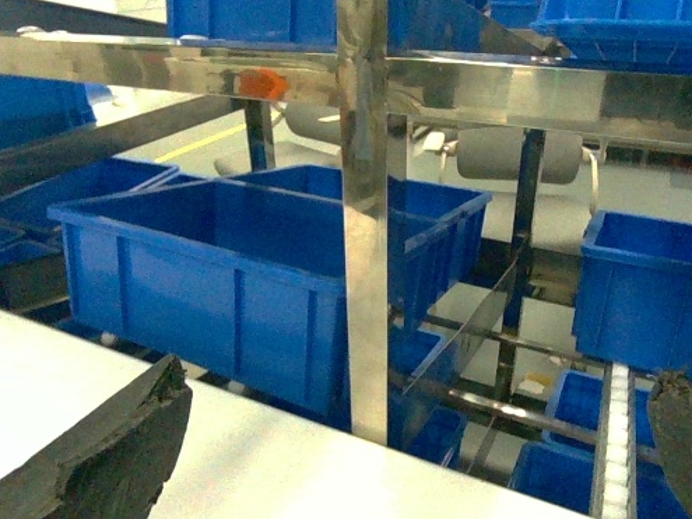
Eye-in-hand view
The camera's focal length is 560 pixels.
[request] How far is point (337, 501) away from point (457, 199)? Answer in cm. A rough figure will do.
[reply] 75 cm
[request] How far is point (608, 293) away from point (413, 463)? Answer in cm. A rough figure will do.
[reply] 42 cm
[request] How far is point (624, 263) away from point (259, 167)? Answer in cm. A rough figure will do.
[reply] 80 cm
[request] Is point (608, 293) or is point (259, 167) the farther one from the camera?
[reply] point (259, 167)
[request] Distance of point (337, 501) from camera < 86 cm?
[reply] yes
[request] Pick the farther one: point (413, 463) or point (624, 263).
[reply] point (624, 263)
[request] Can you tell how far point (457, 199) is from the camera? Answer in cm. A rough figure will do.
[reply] 111 cm
